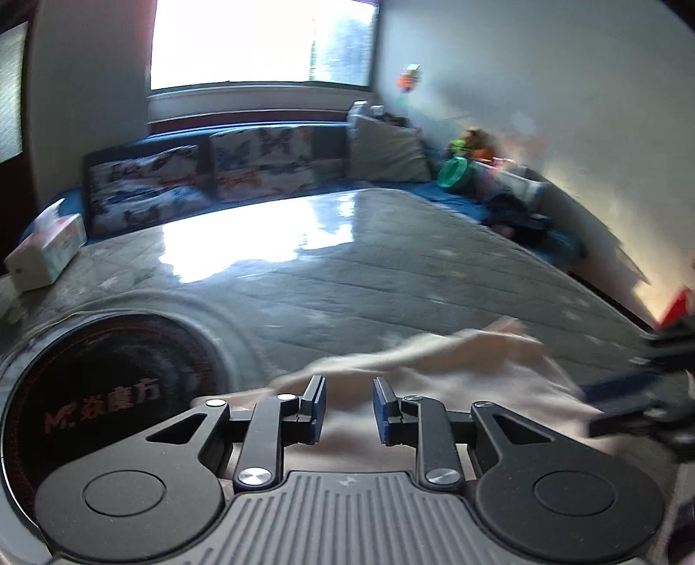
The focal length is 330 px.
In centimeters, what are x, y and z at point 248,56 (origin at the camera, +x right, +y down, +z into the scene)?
(-87.3, -212.9, 205.1)

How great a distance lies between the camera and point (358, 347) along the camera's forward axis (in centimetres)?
27.5

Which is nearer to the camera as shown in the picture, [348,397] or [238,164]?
[348,397]

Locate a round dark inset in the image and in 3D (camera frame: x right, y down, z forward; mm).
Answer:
[100, 391], at (-206, 72, 199)

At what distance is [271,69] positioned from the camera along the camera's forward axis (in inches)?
87.55

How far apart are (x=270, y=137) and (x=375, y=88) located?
177.1cm

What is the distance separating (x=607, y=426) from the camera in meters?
0.128

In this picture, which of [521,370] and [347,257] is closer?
[521,370]

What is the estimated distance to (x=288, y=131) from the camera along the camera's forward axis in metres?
1.732

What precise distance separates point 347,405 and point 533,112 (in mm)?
2299

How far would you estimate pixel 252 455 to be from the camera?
6.6cm

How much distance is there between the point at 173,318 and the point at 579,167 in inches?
85.36

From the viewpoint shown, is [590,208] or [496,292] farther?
[590,208]

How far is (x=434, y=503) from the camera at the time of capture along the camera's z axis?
0.052 m

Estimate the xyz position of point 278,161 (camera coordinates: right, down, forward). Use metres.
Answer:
(-0.426, -0.844, 1.740)

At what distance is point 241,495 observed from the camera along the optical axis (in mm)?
52

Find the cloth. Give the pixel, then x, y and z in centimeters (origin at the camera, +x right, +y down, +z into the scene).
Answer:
(435,374), at (6.3, 5.2, 22.9)

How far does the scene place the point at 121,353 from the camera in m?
0.235

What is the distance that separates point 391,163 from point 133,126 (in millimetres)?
1732

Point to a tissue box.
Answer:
(44, 252)
